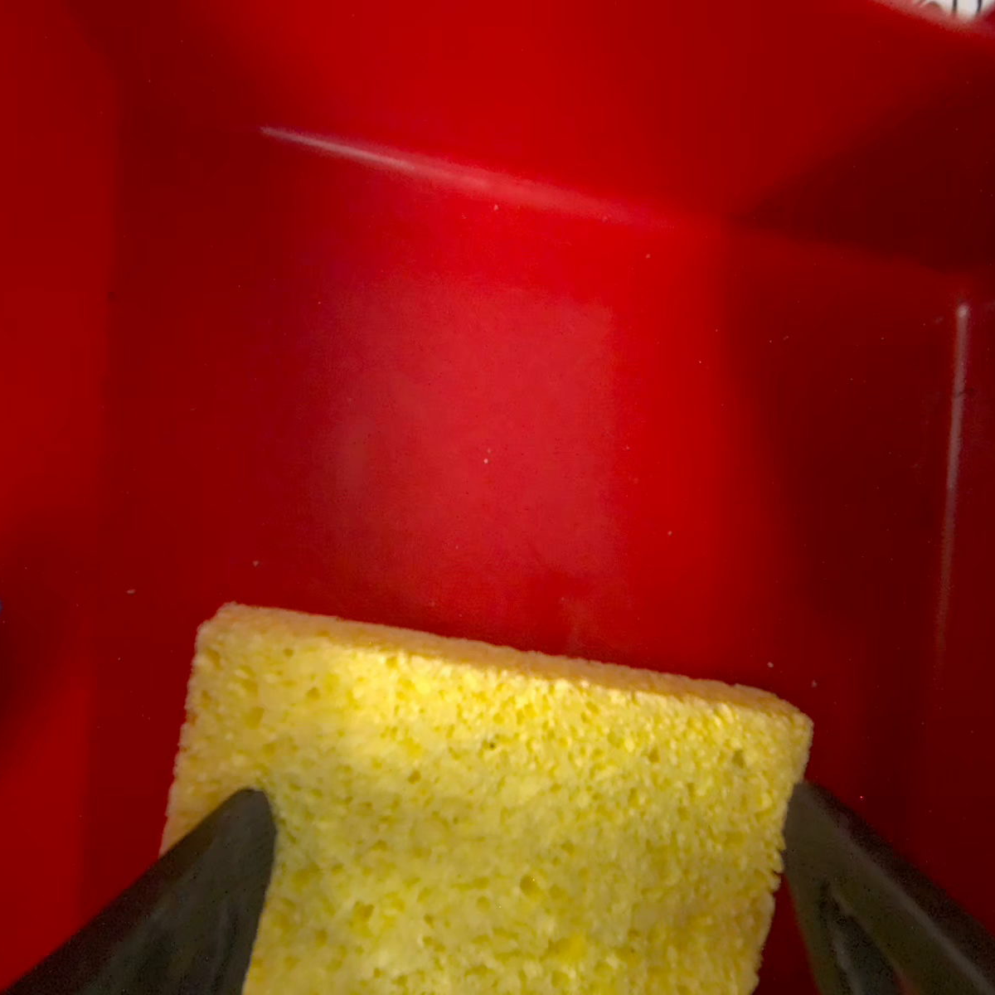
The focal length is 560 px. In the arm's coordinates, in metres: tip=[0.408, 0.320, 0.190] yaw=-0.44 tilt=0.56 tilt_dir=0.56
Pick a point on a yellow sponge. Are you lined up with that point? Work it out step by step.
Yellow sponge: at (534, 813)
Where the gripper would land: (535, 811)
Gap right in the picture ≈ 0.000 m
Gap up in the picture ≈ 0.000 m
Picture right, in the arm's axes = (cos(yaw), sin(yaw)) = (cos(-0.44), sin(-0.44)) = (0.905, -0.426)
Picture up, in the arm's axes = (-sin(yaw), cos(yaw)) = (0.426, 0.905)
Move = gap right × picture right + gap up × picture up = 0.000 × (0.905, -0.426) + 0.000 × (0.426, 0.905) = (0.000, 0.000) m
Target = tip + move = (0.408, 0.320) + (0.000, 0.000) = (0.408, 0.320) m
Distance to move = √(0.000² + 0.000²) = 0.000 m
Lined up (within 0.02 m)? 0.000 < 0.02, so yes
